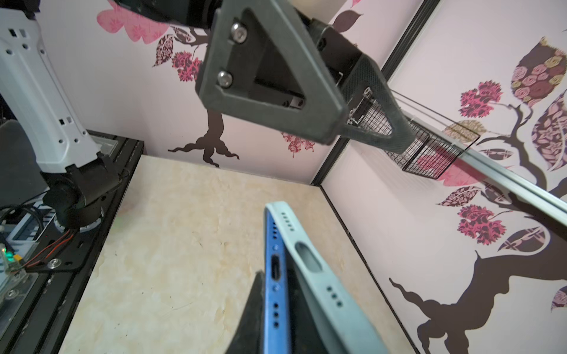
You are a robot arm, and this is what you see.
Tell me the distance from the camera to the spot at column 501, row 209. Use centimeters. about 44.5 centimeters
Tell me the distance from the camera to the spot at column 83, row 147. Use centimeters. about 32.0 centimeters
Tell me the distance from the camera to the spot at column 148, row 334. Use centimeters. about 32.0 centimeters
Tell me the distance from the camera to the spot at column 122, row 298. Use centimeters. about 34.0 centimeters
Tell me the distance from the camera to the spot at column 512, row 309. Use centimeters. about 41.3 centimeters
